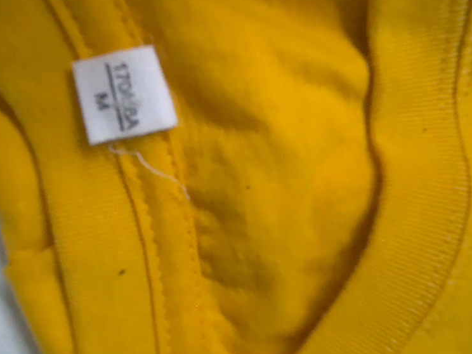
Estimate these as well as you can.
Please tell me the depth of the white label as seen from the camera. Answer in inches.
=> 3.3 inches
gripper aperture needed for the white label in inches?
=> 0.7 inches
